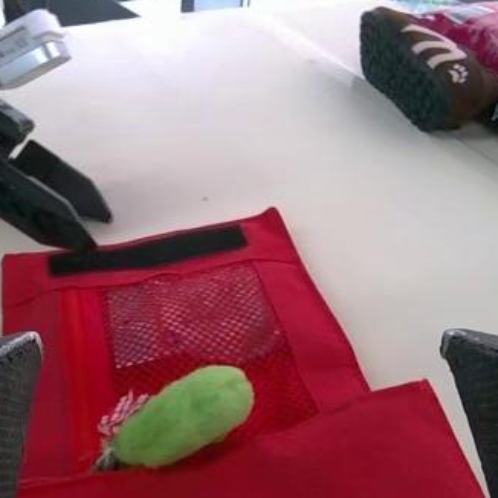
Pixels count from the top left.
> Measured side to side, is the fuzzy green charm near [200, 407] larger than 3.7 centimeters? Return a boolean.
false
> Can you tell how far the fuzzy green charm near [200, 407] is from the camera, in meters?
0.222 meters
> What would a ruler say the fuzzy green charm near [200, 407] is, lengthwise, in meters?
0.062 meters
